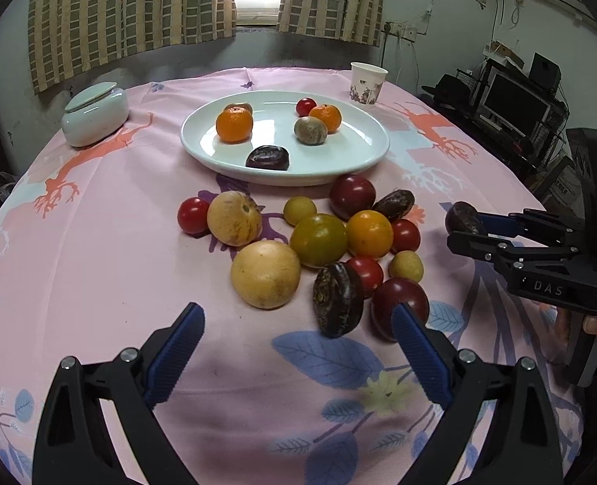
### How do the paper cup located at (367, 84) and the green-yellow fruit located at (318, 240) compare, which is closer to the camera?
green-yellow fruit

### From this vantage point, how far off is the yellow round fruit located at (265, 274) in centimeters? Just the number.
14.3

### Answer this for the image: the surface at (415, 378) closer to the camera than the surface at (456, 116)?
yes

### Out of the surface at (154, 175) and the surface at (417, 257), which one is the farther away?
surface at (154, 175)

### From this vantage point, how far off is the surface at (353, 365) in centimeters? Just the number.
13.8

